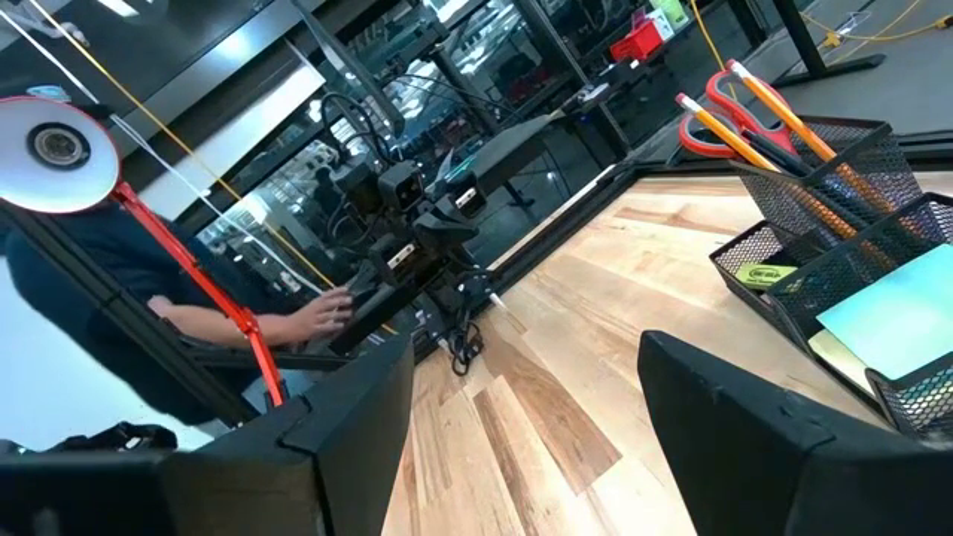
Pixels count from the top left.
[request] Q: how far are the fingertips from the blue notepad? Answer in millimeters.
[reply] about 252 millimeters
